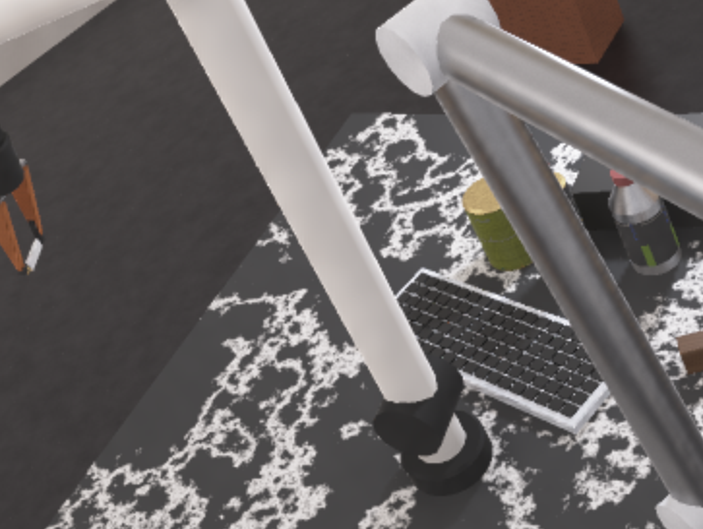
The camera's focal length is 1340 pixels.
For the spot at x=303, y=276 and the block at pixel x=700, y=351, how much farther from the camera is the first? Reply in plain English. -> 0.43 m farther.
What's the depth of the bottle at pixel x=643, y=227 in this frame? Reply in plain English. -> Roughly 1.60 m from the viewpoint.
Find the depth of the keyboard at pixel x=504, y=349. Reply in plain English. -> It's about 1.63 m away.
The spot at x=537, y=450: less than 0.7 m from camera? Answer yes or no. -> no
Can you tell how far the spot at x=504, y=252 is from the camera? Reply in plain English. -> 1.73 m from the camera.
